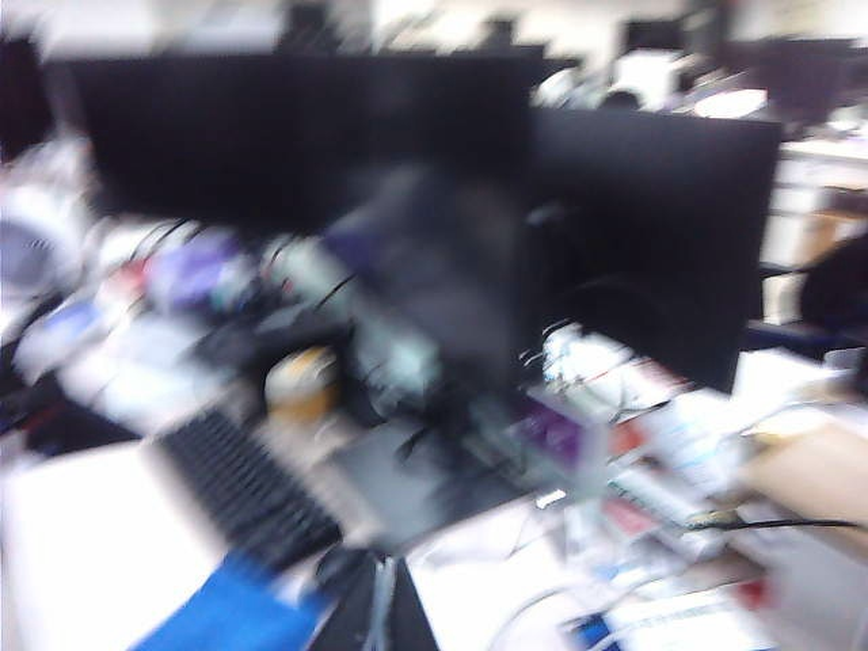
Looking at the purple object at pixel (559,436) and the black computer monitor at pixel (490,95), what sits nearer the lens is the black computer monitor.
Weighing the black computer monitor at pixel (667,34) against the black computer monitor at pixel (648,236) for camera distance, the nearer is the black computer monitor at pixel (648,236).
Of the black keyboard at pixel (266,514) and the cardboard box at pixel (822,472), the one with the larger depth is the black keyboard.
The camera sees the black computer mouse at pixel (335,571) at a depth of 696mm.
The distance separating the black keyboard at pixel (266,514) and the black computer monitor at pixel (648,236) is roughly 583mm.
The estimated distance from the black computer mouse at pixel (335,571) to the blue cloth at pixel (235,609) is 111mm.
